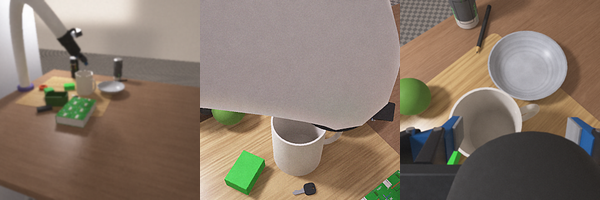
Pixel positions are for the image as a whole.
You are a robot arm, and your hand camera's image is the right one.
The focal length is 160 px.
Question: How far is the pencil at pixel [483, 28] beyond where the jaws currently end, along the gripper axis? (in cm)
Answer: Approximately 28.1 cm.

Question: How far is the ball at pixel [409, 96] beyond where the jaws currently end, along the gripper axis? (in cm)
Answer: Approximately 13.9 cm.

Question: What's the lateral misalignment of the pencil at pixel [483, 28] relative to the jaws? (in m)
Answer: 0.053 m left.

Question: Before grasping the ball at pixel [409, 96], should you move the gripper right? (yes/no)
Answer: No.

